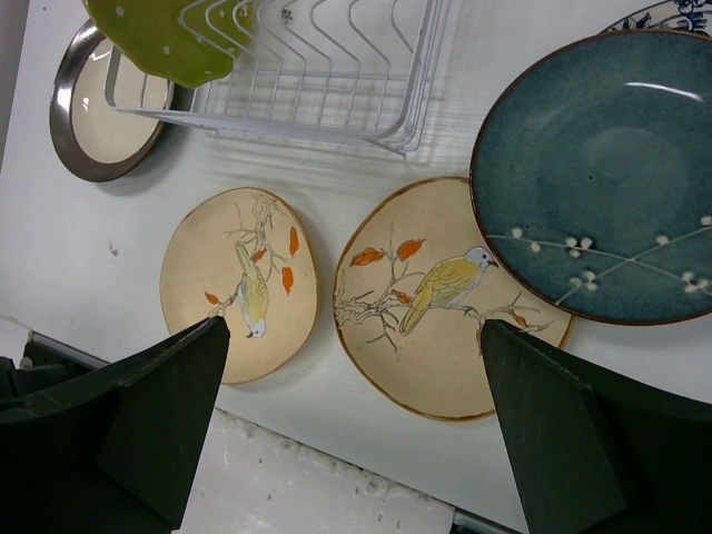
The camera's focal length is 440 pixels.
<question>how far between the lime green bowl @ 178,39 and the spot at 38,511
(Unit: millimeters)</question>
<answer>About 445 millimeters.</answer>
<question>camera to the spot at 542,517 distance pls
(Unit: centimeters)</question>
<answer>Its depth is about 10.0 centimeters.</answer>
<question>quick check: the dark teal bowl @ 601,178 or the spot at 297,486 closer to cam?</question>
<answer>It looks like the dark teal bowl @ 601,178 is nearer.</answer>
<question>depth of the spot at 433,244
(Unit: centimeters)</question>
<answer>Its depth is about 38.6 centimeters.</answer>
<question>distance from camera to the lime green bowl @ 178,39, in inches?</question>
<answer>It's 16.2 inches away.</answer>
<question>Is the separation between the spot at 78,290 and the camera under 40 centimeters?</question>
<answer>No</answer>
